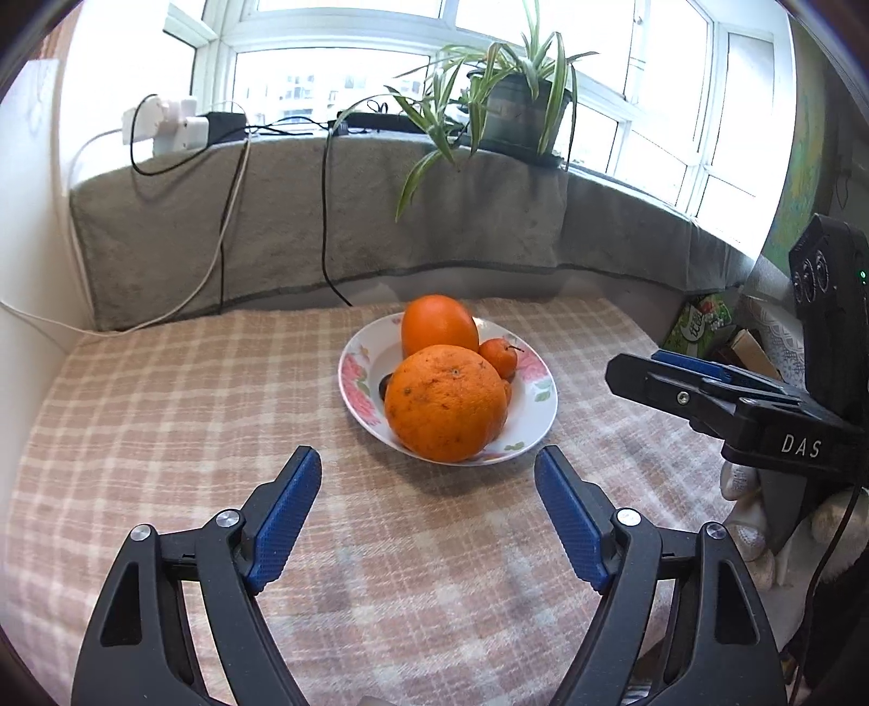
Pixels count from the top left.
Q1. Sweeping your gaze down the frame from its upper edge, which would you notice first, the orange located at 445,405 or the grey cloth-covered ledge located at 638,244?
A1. the grey cloth-covered ledge

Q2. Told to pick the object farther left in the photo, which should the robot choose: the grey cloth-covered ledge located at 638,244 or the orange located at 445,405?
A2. the orange

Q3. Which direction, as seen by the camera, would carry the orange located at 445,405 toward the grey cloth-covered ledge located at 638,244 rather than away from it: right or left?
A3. right

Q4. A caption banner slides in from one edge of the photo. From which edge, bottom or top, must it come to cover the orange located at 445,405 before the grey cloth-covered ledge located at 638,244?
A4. bottom

